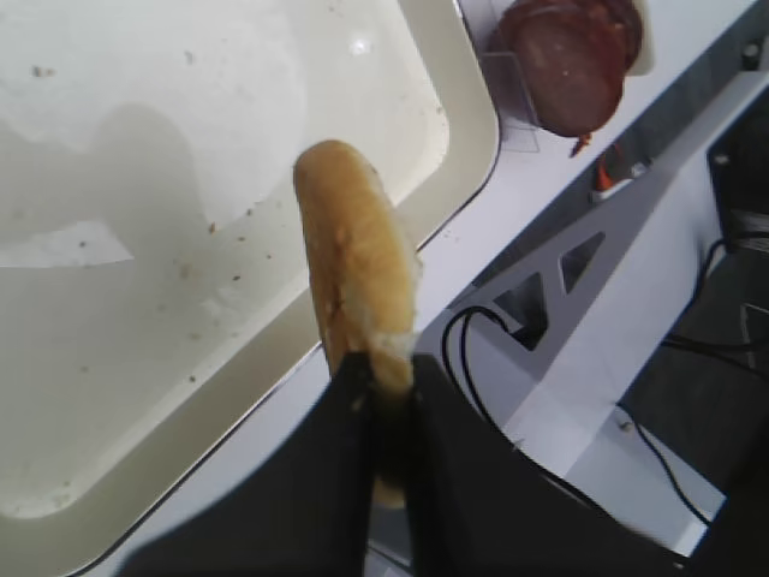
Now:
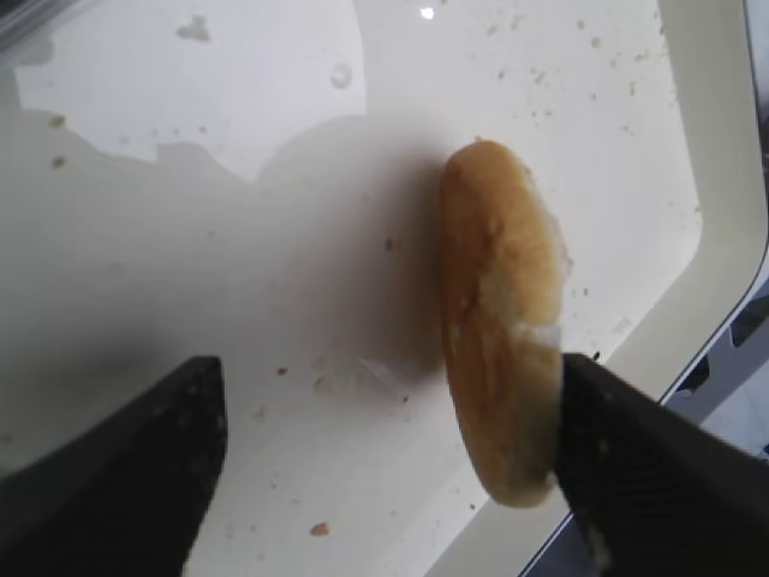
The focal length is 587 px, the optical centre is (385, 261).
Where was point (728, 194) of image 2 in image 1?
[454, 88]
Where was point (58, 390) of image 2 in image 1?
out of view
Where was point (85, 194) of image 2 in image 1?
out of view
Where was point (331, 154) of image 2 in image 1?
out of view
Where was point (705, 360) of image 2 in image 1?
[546, 311]
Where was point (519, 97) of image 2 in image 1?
out of view
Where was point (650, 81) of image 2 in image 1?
out of view
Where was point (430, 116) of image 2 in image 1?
out of view
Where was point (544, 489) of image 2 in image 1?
moved
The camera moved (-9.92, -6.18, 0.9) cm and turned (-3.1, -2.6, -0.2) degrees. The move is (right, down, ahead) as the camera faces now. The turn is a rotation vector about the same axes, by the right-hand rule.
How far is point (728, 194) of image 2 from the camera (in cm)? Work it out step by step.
Same point in image 1: (454, 88)
Lens distortion: small
With the camera's turn undone = (454, 88) rotated by (3.1, 2.6, 0.2) degrees = (483, 52)
Shift in x = 483 - 728 = -245 px
Pixels from centre = 483 - 385 = 98 px
Depth = (focal length · move right - pixels from centre · move ahead) / shift = (587 · (-9.92) - 98 · 0.9) / (-245) = (-5823.04 - 88.2) / (-245) = -5911.24 / (-245) = 24.1 cm
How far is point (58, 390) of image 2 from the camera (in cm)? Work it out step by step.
Same point in image 1: out of view, so can't triangulate
Depth by eye ≈ 13.1 cm
